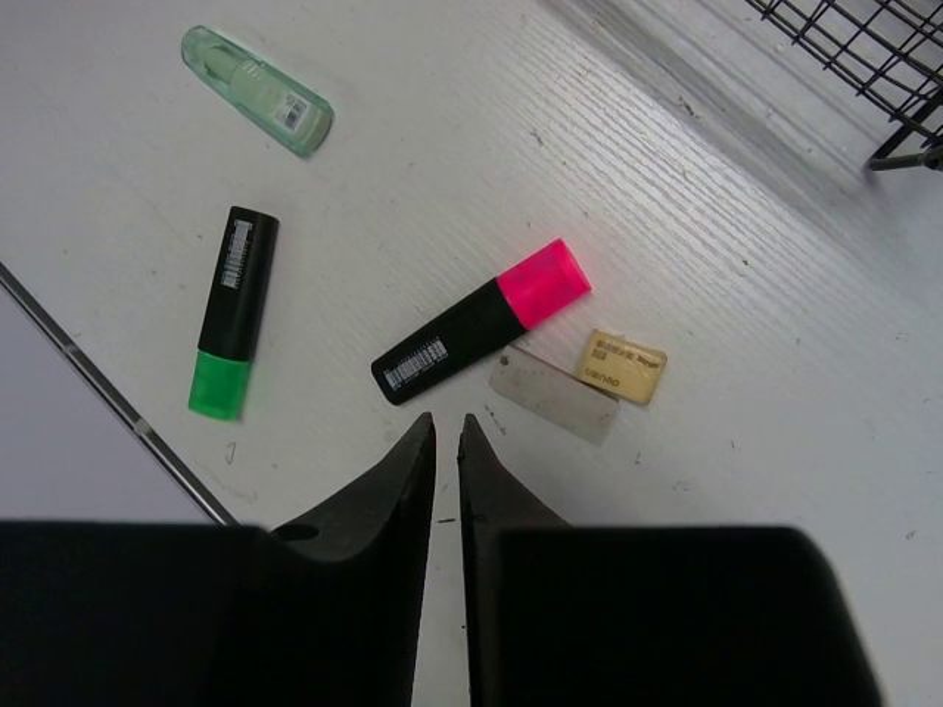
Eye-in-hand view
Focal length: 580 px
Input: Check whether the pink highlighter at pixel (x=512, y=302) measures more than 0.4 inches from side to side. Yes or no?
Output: Yes
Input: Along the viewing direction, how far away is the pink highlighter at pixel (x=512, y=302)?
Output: About 9.6 inches
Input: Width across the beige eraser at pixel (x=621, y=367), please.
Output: About 0.8 inches
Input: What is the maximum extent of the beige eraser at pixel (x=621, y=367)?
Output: About 1.3 inches
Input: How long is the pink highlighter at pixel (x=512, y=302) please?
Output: About 4.1 inches
